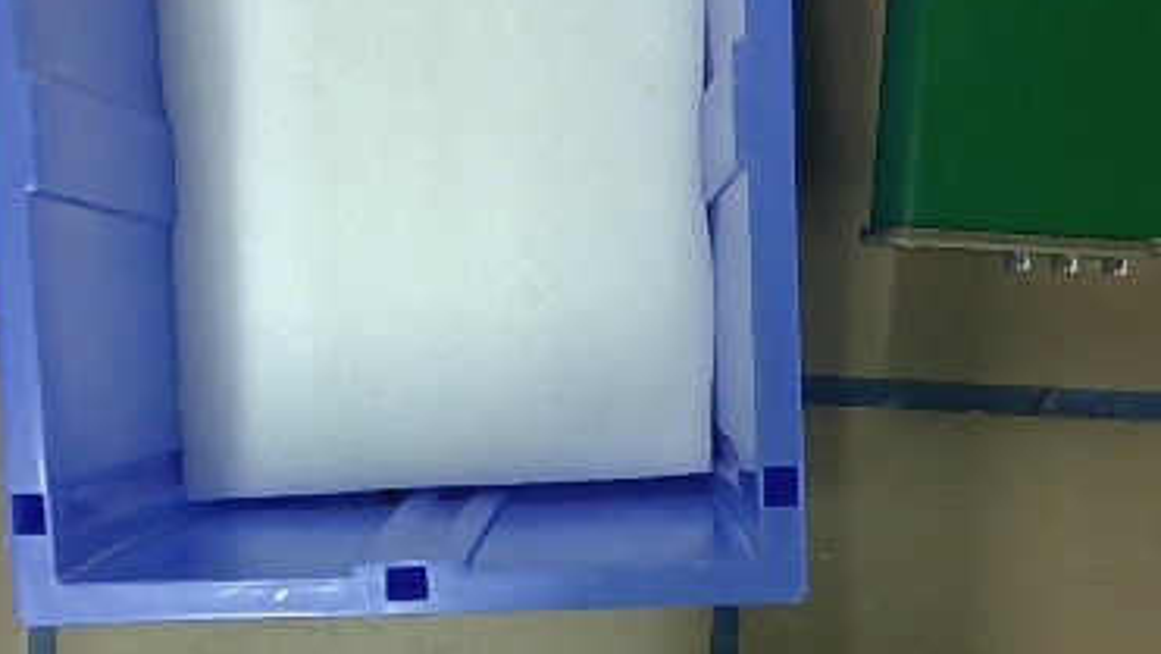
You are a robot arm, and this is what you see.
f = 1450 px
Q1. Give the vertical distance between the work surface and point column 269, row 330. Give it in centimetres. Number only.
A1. 3.8

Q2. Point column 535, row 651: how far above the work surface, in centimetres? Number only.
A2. 0.0

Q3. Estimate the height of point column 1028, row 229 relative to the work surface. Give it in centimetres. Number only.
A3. 7.2

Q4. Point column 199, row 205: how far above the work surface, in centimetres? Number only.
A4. 3.8

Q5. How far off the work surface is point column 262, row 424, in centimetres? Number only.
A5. 3.9

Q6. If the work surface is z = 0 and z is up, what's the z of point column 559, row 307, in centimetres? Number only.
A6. 3.6

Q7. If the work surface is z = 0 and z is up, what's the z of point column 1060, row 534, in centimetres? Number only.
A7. 0.0

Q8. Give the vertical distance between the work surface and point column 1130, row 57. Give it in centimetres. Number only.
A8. 7.0

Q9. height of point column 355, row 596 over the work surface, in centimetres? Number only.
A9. 14.3

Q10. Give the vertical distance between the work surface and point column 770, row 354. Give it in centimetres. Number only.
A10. 14.1

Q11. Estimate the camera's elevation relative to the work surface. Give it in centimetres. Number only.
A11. 50.4

